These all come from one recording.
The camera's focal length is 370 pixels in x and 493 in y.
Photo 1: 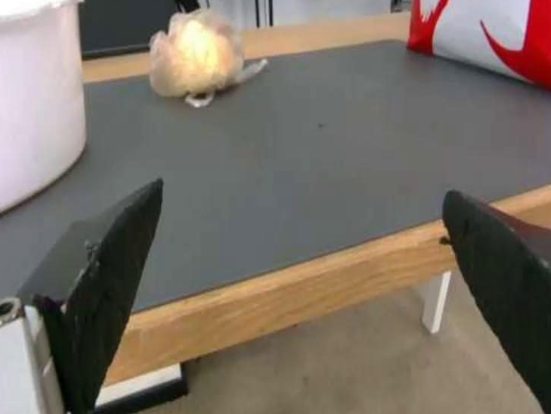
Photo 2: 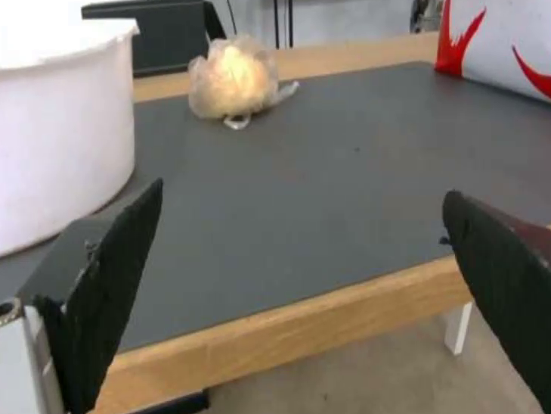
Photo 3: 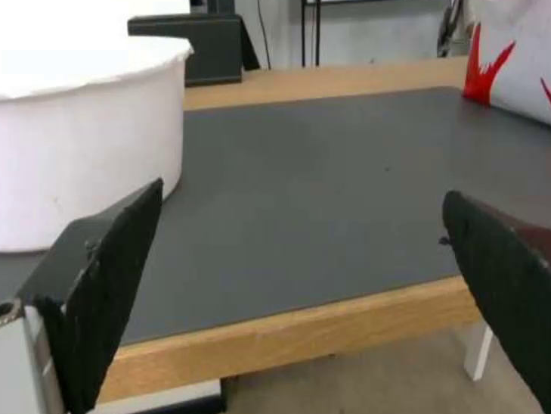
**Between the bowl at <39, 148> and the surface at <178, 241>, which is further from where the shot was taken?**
The surface at <178, 241>

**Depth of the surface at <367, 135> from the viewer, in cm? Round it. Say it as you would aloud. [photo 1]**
Thirty-two centimetres

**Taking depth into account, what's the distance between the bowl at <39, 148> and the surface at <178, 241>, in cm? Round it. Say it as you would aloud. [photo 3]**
Ten centimetres

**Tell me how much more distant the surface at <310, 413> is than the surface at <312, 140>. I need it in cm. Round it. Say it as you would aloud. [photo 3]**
Sixty-eight centimetres

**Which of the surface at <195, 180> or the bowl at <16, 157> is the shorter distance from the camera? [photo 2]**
The bowl at <16, 157>

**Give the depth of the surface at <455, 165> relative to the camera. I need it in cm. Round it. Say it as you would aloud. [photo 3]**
Thirty-seven centimetres

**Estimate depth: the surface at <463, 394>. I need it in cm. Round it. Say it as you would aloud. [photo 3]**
One hundred seventeen centimetres

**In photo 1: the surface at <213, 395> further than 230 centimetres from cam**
No

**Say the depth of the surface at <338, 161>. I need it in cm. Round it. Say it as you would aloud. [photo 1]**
Twenty-nine centimetres

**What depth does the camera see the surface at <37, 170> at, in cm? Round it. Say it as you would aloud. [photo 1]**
Twenty-six centimetres

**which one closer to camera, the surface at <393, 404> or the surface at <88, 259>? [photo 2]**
The surface at <88, 259>

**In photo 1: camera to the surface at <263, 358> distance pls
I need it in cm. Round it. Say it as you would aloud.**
One hundred twenty centimetres

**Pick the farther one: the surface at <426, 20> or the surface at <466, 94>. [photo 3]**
The surface at <426, 20>

